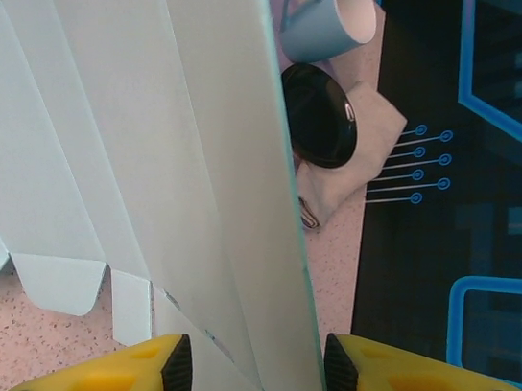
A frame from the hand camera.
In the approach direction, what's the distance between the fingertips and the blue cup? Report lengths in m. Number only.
0.415
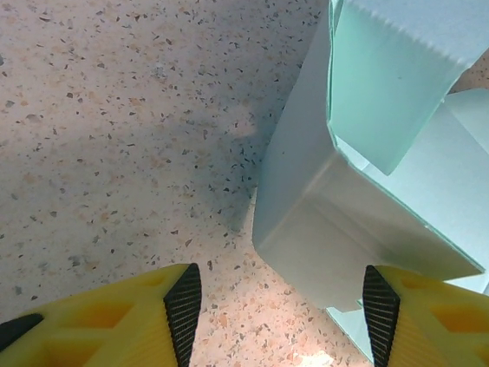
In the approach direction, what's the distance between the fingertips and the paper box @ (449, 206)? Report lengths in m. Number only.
0.112
